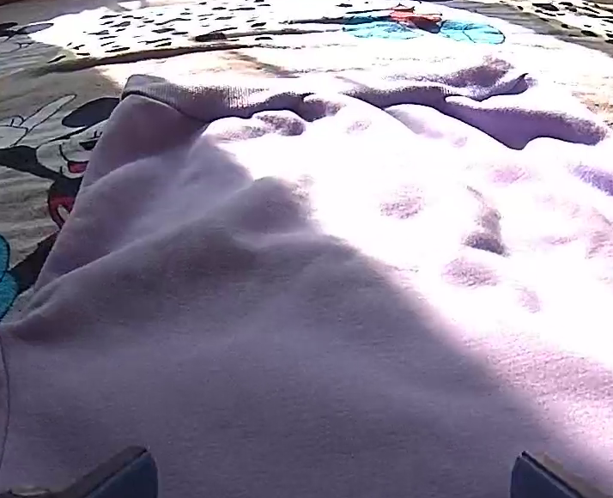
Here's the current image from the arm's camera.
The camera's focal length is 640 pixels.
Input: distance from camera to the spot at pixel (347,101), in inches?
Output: Approximately 15.5 inches
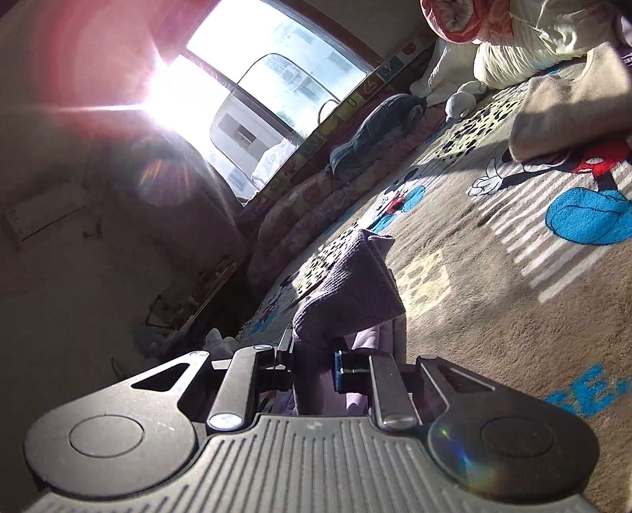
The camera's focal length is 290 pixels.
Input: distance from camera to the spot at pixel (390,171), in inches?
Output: Approximately 46.2 inches
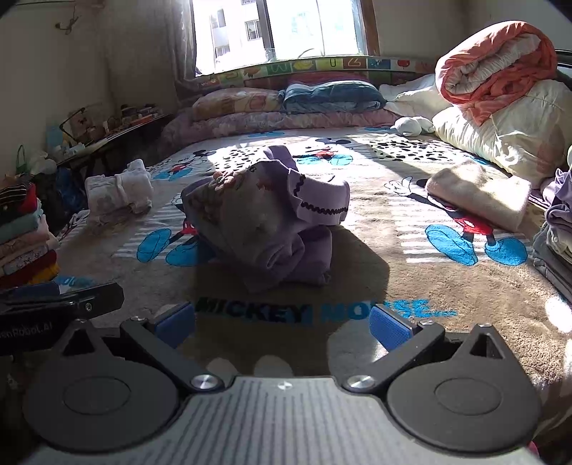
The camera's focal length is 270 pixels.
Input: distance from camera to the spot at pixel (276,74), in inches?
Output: Approximately 61.6 inches
